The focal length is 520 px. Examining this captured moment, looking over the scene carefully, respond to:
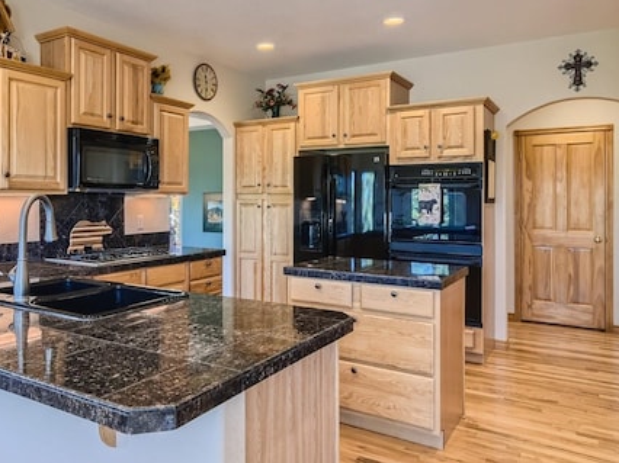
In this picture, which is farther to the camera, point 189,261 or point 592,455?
point 189,261

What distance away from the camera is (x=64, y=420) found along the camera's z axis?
61.3 inches

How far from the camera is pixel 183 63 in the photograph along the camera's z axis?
4483 millimetres

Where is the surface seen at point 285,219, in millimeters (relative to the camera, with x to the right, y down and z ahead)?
(-241, -119, 5023)

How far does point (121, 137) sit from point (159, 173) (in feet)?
1.52

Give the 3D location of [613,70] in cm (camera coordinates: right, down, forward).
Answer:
(237, -128, 430)

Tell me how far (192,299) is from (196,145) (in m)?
5.70

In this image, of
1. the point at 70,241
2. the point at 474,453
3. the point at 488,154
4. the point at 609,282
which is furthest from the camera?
the point at 609,282

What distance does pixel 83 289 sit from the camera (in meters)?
2.22

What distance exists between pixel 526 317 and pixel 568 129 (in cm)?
206

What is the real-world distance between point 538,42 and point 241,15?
253 centimetres

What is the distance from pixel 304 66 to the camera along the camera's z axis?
515 cm

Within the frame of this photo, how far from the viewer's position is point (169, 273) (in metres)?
3.57

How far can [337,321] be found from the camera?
5.63 feet

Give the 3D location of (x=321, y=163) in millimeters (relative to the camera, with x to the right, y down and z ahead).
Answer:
(101, -620, 4698)

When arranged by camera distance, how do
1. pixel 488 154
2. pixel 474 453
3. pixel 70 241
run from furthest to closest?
pixel 488 154 → pixel 70 241 → pixel 474 453

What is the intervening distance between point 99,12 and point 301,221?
246cm

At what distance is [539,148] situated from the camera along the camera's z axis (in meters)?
5.87

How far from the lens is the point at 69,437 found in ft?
5.12

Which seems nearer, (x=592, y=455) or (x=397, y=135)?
(x=592, y=455)

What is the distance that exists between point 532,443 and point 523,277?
3316mm

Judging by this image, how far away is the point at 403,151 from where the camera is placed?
14.6 feet

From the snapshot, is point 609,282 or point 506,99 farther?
point 609,282
